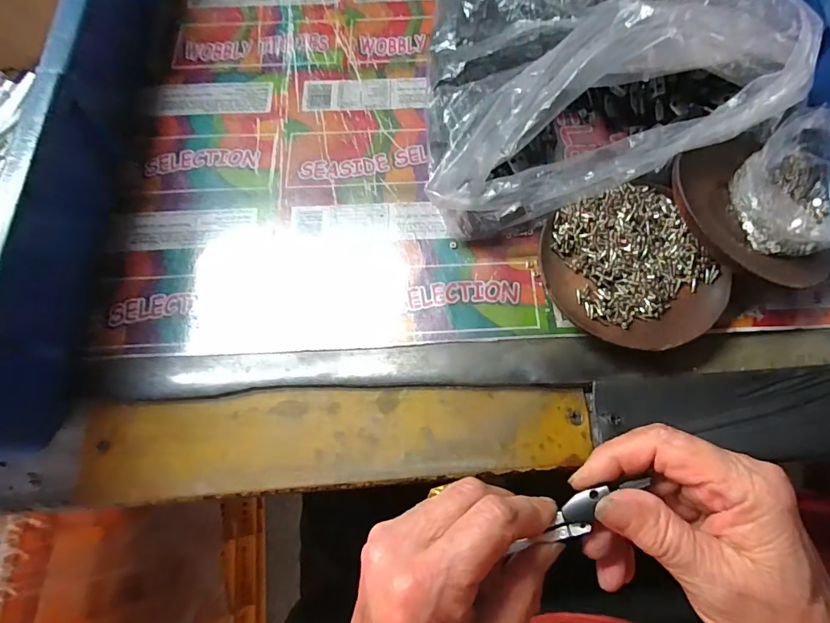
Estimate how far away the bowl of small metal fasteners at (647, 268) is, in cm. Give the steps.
Edge pixels: (540, 271), (731, 271)
Actual size ≈ 12.0 cm
Size in pixels = 731 - 540 = 191 px
Focal length ≈ 450 px
Depth = focal length × actual size / size in pixels = 450 × 12.0 / 191 = 28.3 cm
